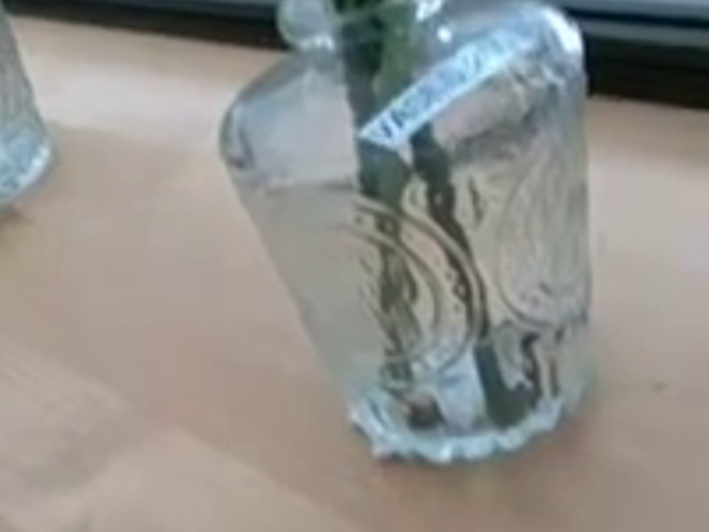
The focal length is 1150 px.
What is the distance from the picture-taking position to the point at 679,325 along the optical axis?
279mm

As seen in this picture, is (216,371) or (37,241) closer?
(216,371)

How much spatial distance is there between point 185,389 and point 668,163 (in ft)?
0.464

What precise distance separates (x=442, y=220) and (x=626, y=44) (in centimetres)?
15.1

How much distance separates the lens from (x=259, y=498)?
267 millimetres

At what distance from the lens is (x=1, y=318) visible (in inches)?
14.16

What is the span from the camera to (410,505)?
25.5 centimetres

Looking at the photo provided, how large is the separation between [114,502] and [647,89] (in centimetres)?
19.1

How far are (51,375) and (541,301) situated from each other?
155 millimetres

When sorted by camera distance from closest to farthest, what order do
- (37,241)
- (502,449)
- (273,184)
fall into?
1. (273,184)
2. (502,449)
3. (37,241)

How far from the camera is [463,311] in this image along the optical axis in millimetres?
235

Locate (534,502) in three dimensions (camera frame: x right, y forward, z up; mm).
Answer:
(36, 248, -50)

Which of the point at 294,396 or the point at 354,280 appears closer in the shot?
the point at 354,280

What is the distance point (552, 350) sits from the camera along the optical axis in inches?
9.84

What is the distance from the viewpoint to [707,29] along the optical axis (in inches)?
13.46

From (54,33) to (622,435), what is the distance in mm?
380

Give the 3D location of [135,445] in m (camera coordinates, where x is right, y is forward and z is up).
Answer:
(-0.058, 0.294, -0.047)

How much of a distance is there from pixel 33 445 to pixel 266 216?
4.59 inches

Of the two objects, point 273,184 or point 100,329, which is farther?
point 100,329

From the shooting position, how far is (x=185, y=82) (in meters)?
0.456

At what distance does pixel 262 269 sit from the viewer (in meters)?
0.341

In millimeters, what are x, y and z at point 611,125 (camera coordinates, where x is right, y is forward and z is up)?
(70, 351, 39)

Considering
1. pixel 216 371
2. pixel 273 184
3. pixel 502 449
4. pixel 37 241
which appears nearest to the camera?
pixel 273 184
